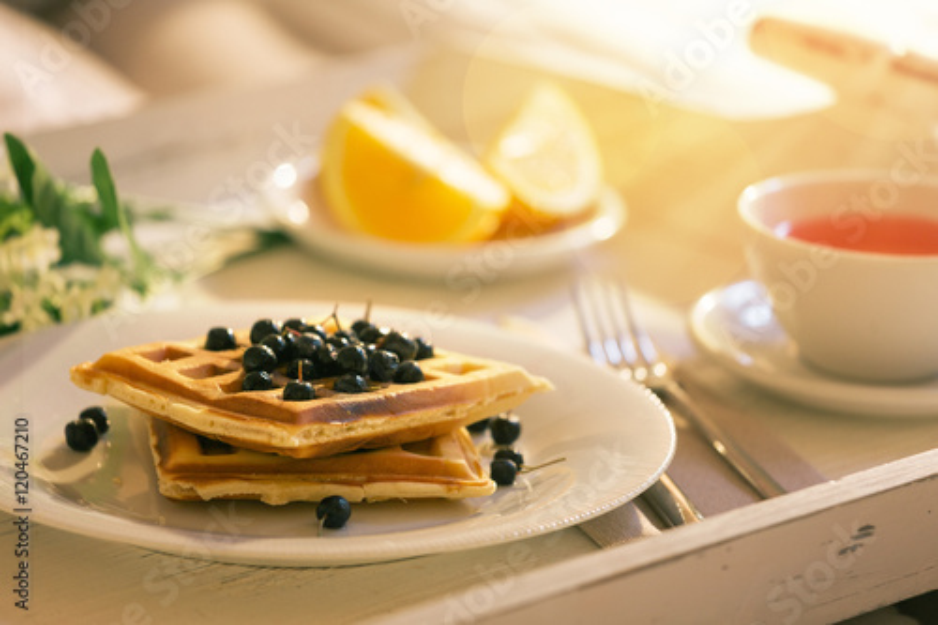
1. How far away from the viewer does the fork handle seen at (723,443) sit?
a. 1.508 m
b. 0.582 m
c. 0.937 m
b
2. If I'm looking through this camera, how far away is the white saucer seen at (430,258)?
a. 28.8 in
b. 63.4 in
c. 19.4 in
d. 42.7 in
a
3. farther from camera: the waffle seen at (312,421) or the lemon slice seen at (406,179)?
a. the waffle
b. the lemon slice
b
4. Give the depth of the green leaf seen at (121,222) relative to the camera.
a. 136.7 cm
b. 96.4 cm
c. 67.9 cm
c
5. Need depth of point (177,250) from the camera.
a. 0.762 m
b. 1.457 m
a
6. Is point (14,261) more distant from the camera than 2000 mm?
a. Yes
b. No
b
